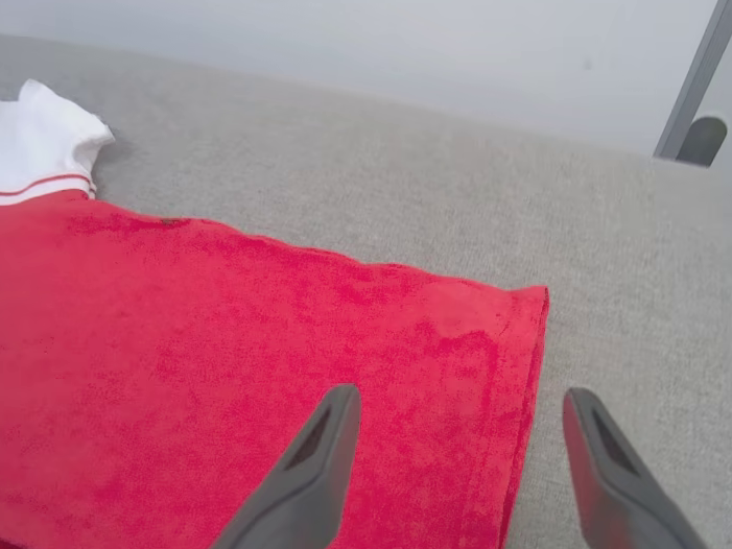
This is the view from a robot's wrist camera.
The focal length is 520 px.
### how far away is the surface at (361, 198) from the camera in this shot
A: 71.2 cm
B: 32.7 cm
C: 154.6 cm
B

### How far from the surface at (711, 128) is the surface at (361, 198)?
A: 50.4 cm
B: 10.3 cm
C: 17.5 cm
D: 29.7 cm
A

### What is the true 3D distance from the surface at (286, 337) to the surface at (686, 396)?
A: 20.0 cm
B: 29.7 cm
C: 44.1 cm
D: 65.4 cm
A

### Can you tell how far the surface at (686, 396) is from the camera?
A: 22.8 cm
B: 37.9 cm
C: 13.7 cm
A

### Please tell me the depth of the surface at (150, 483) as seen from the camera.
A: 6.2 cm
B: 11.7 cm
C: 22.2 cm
C

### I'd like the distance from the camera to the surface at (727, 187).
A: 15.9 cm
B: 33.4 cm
B

